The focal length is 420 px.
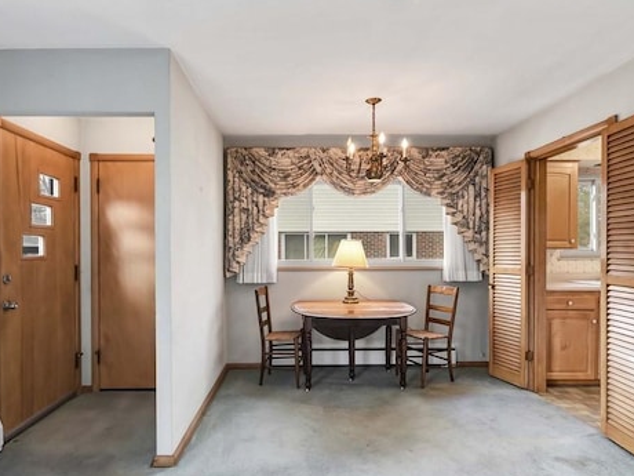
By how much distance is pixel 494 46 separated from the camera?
242 cm

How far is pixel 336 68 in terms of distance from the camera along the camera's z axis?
8.77 ft

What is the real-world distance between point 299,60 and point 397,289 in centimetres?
257

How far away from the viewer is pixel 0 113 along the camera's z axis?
2397 mm

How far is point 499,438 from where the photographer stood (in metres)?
2.67

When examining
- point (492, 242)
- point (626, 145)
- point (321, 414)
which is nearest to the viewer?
point (626, 145)

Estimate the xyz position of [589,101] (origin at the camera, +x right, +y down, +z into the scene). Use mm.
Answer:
(1875, -935, 3004)

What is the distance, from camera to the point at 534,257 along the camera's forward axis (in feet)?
12.0

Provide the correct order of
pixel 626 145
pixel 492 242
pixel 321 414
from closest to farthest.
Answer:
pixel 626 145, pixel 321 414, pixel 492 242

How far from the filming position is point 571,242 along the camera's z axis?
410 centimetres

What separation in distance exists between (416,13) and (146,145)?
2.46 metres

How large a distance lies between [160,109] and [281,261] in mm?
2292

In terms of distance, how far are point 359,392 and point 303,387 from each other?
490 mm

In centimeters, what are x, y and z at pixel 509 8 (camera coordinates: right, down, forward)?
(89, -106, 204)

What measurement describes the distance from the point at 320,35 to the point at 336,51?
8.2 inches

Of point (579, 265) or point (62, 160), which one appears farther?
point (579, 265)

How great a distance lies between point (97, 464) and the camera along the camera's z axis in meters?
2.31

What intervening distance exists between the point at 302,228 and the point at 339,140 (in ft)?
3.17

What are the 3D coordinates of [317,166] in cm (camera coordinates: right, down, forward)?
(0, -70, 420)

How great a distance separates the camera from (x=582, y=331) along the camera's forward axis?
12.0 feet

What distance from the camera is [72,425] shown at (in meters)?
2.83

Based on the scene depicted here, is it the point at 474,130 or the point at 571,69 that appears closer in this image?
the point at 571,69

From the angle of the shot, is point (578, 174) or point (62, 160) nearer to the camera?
point (62, 160)
